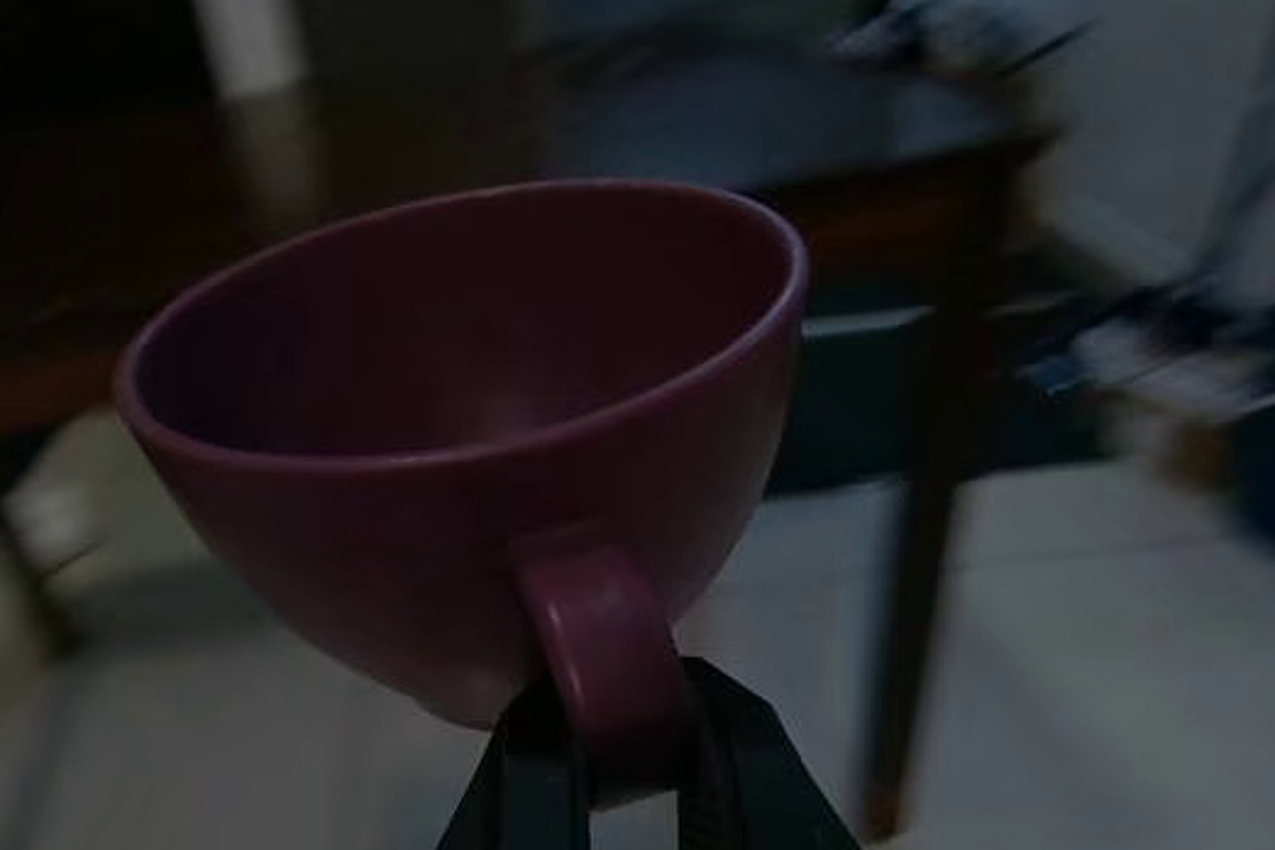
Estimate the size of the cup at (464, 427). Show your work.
Actual span ≈ 8.0 cm
Endpoints: (130, 349), (757, 496)
Span in pixels = √((757 − 130)² + (496 − 349)²) = 644 px
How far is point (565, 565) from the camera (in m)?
0.09
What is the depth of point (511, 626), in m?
0.10
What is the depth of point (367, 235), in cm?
16.1
